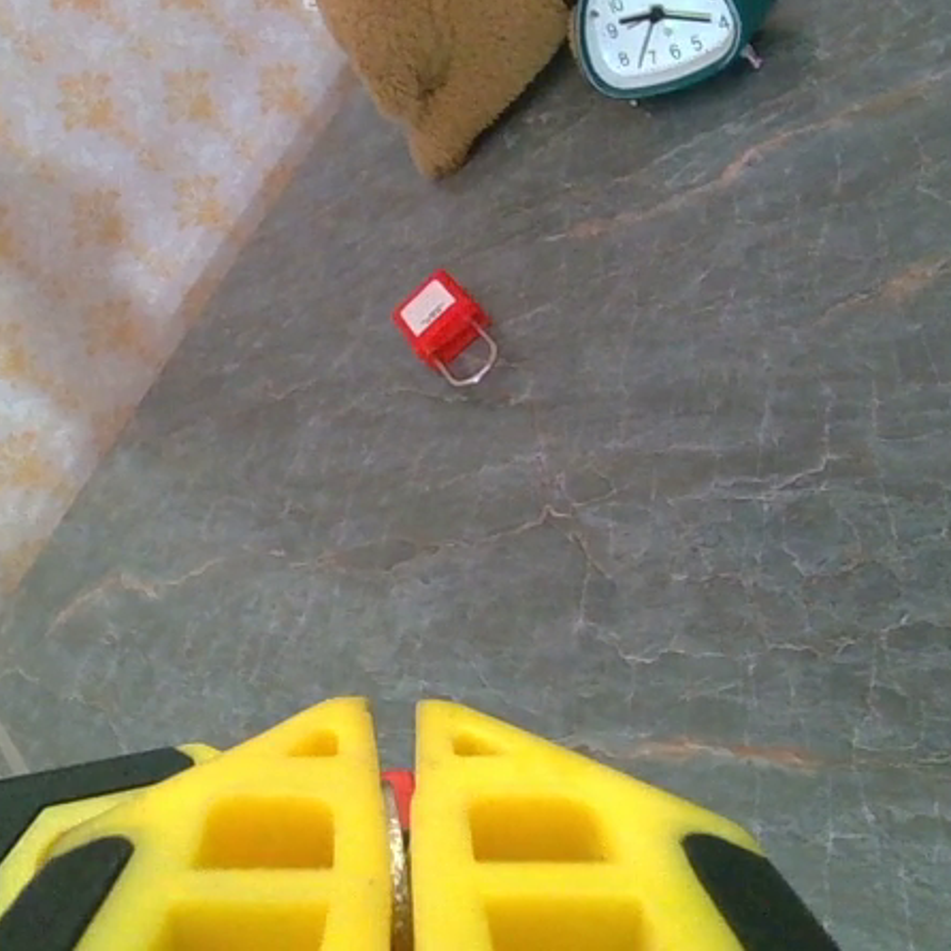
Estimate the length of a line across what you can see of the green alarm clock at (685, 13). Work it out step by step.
Real size ~ 8.9 cm
Endpoints: (574, 13), (766, 13)
Size in pixels = 766 - 574 = 192 px
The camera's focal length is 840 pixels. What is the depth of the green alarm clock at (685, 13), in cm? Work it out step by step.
Depth = focal length * real size / size in pixels = 840 * 8.9 / 192 = 38.9 cm
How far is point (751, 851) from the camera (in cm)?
6.2
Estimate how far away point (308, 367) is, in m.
0.528
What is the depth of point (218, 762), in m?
0.076
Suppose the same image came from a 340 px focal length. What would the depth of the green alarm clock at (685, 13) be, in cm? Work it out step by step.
Depth = focal length * real size / size in pixels = 340 * 8.9 / 192 = 15.8 cm
